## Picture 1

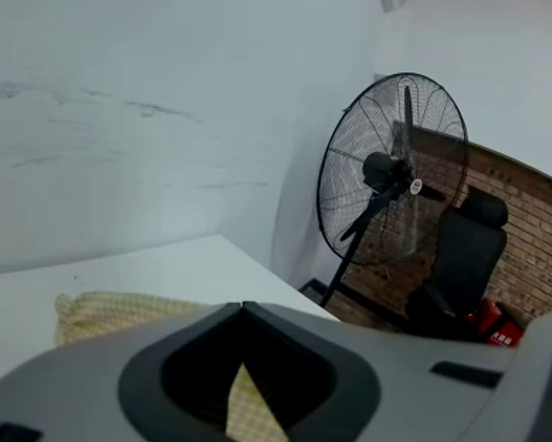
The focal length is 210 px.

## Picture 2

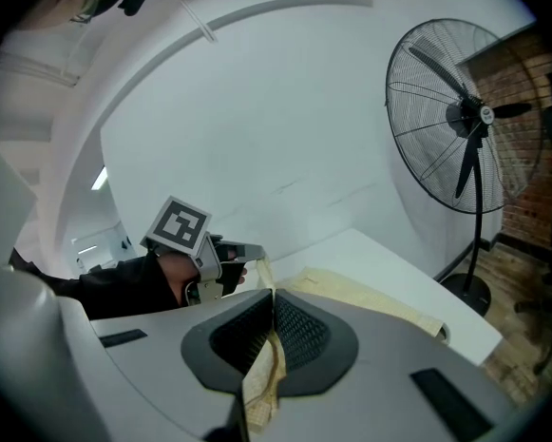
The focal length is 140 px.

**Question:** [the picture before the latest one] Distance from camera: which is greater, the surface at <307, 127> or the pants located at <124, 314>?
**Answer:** The surface at <307, 127> sits farther back.

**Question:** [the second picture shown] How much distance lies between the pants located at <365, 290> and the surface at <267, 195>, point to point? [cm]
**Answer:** About 47.8 centimetres, straight-line.

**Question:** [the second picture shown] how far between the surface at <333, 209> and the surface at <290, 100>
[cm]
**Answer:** It's about 51.1 centimetres.

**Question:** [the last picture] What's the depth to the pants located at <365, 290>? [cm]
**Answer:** I'd estimate 27.7 centimetres.

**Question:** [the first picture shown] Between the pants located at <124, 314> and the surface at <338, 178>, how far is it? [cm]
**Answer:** roughly 69.1 centimetres

